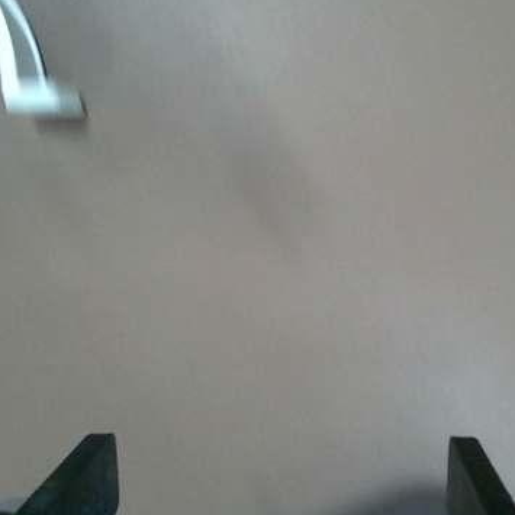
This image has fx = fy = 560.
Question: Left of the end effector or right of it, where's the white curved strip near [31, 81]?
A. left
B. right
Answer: A.

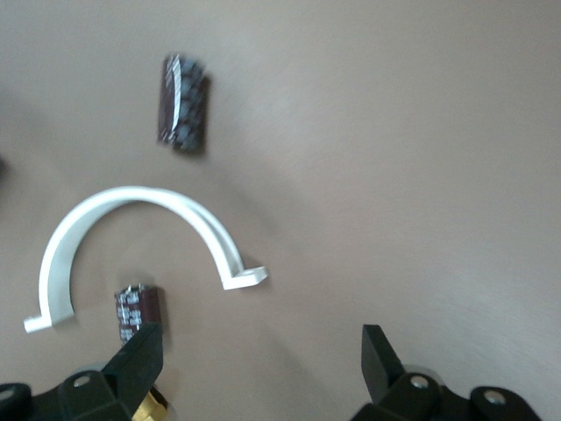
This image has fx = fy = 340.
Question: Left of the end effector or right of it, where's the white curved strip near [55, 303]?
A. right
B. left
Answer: B.

